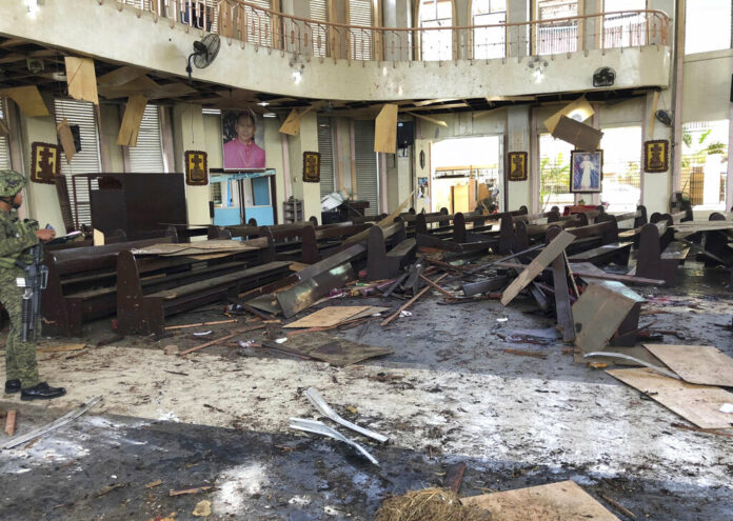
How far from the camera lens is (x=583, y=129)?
1121 centimetres

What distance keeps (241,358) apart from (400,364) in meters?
1.50

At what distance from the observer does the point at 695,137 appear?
48.9 ft

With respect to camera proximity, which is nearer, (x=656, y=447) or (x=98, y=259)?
(x=656, y=447)

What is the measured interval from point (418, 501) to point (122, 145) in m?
12.4

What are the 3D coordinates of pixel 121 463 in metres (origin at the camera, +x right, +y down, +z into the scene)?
(-1.40, 1.16, 3.15)

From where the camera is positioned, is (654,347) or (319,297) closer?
(654,347)

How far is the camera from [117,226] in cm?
929

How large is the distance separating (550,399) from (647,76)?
12747 mm

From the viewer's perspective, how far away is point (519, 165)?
16.5 metres

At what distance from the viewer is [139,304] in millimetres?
5996

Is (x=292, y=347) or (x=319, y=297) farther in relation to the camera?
(x=319, y=297)

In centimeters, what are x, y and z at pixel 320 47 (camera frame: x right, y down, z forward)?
(-125, -580, 1505)

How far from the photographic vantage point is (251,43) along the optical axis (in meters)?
12.3

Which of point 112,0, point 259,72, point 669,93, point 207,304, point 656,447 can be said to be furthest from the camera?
point 669,93

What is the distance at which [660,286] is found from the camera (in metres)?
7.95

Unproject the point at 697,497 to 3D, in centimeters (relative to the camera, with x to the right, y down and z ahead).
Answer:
(159, 114, 266)

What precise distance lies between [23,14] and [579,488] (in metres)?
9.16

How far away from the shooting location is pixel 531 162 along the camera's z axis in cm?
1670

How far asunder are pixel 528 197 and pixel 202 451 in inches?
586

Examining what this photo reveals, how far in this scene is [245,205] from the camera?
15.8 metres

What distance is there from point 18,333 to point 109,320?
96.5 inches

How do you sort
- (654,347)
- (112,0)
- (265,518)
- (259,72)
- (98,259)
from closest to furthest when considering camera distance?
(265,518) → (654,347) → (98,259) → (112,0) → (259,72)
